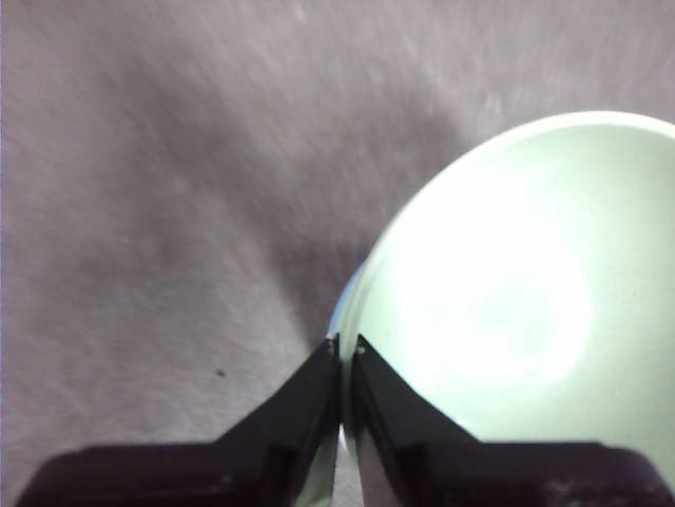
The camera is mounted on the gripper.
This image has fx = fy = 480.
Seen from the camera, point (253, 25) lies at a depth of 0.30 meters.
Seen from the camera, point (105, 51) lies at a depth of 0.28 meters.
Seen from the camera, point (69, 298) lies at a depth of 0.25 meters.
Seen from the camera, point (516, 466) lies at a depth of 0.05 meters.
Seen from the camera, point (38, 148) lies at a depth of 0.26 meters.
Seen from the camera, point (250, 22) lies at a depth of 0.30 meters.
